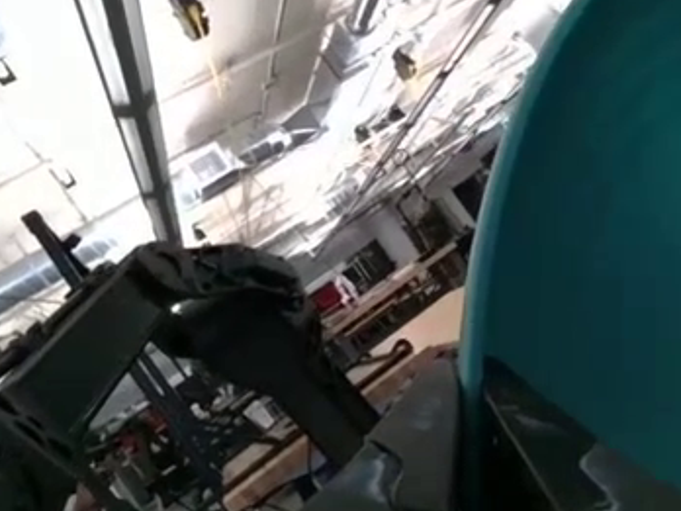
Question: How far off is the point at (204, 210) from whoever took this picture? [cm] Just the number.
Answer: 524.3

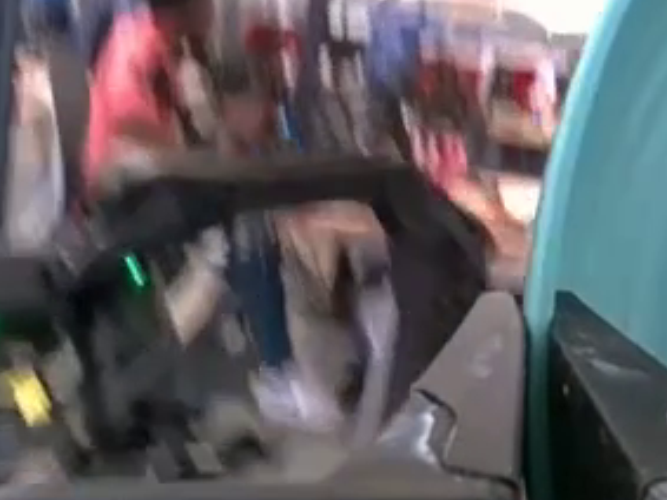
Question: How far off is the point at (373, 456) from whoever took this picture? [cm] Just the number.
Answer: 6.4

